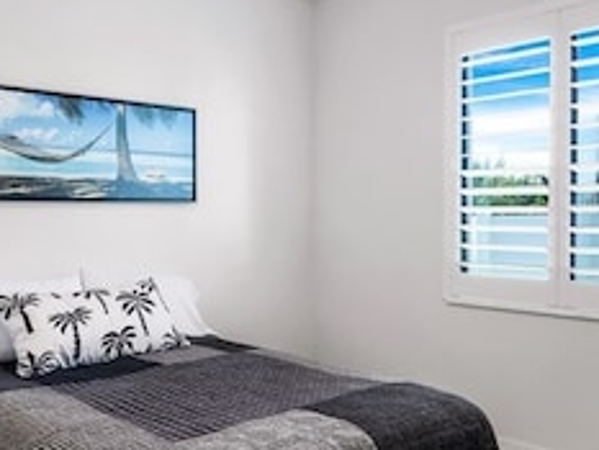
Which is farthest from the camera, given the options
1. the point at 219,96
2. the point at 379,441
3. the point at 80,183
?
the point at 219,96

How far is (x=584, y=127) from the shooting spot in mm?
3197

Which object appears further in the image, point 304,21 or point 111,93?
point 304,21

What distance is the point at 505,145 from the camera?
3522 millimetres

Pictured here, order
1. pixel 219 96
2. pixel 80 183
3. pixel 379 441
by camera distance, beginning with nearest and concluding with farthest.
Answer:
pixel 379 441
pixel 80 183
pixel 219 96

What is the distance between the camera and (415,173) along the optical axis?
3956 millimetres

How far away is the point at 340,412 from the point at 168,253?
5.96ft

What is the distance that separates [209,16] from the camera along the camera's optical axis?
3998mm

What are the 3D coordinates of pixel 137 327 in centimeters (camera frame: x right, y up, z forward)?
(-72, -46, 315)

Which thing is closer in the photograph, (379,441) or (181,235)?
(379,441)

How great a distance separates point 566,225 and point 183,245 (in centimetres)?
196

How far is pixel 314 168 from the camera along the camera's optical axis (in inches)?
179

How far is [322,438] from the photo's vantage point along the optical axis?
2067 mm

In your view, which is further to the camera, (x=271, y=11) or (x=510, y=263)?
(x=271, y=11)

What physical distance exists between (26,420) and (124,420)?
30 centimetres

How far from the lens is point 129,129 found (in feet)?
11.9

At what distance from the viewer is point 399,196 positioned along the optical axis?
4.04 meters

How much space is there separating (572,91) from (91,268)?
2433 millimetres

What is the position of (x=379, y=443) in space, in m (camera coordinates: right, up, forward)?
(0.24, -0.65, 2.12)

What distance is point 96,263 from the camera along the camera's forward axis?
353cm

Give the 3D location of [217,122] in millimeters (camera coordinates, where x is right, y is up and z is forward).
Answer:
(-470, 582, 4048)

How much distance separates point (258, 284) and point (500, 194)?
153 centimetres

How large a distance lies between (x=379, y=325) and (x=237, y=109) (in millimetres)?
1509
